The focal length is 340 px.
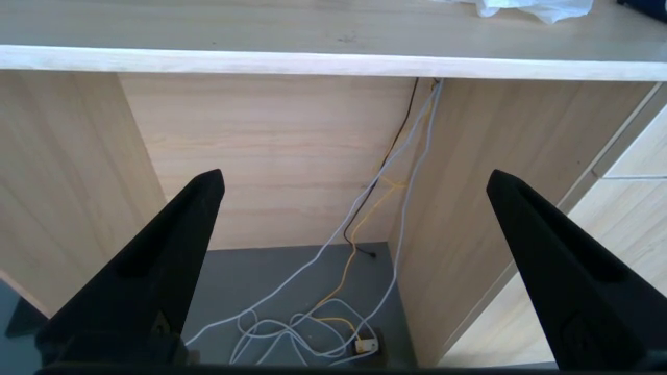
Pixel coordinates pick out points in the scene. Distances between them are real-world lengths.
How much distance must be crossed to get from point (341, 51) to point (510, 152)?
43.7 centimetres

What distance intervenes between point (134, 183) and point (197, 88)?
0.280 meters

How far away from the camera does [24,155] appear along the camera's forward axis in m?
0.514

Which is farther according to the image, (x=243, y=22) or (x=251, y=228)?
(x=251, y=228)

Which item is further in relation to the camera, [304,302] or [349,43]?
[304,302]

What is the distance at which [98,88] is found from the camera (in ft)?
2.270

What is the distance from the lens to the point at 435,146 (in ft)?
2.904

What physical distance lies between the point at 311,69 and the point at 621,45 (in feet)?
1.072

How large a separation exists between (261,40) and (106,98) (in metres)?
0.595

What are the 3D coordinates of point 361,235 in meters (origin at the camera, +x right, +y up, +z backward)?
(0.089, -0.134, -1.273)

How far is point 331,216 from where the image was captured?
1.178 m

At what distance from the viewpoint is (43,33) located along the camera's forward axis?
0.282 metres

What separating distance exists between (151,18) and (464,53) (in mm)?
290

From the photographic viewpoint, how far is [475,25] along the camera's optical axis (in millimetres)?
367

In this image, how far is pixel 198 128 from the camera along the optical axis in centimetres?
87.9

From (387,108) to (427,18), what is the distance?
0.529m

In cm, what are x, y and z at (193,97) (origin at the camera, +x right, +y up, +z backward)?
(-33.9, 24.1, -81.6)

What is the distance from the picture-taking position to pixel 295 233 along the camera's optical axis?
4.028 ft

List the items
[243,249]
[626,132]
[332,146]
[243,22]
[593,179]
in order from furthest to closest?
[243,249], [332,146], [593,179], [626,132], [243,22]

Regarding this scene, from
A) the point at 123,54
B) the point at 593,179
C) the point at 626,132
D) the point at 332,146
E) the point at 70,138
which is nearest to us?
the point at 123,54

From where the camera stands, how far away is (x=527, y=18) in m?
0.392

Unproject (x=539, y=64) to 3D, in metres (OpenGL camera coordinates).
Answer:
(0.186, 0.125, -0.320)

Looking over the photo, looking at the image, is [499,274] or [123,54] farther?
[499,274]
